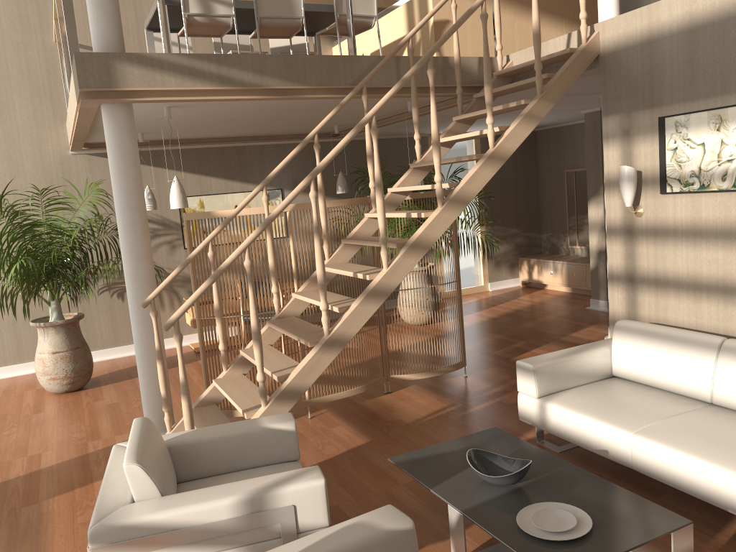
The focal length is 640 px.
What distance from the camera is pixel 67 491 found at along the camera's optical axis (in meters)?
3.97

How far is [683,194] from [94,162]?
6.07 meters

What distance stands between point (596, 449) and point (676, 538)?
3.10 ft

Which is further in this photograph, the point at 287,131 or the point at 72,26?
the point at 287,131

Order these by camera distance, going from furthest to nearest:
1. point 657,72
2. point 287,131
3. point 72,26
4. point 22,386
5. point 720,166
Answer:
1. point 287,131
2. point 22,386
3. point 72,26
4. point 657,72
5. point 720,166

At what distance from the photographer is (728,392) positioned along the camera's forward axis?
3.35 meters

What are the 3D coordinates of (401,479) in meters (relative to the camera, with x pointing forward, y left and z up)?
(3.75, -0.20, -1.20)

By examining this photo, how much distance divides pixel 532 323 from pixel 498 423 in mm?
3145

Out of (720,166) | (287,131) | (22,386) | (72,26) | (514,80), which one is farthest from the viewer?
(287,131)

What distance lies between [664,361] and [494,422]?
1.27m

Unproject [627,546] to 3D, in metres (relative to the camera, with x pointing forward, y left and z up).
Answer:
(2.38, -0.97, -1.01)

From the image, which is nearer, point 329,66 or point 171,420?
point 171,420

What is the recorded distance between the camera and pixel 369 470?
390 centimetres

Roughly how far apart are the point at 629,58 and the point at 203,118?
3651 millimetres

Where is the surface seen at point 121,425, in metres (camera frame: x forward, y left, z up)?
(5.11, 1.98, -1.20)

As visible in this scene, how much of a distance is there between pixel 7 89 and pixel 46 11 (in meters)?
0.95

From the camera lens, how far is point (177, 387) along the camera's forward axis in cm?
604

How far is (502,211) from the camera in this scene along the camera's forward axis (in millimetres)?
9777

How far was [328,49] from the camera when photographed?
8328 mm

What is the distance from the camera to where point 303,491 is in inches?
99.0

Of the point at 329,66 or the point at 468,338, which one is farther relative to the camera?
the point at 468,338

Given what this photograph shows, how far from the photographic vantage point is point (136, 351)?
4445 millimetres

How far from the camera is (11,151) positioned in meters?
6.86
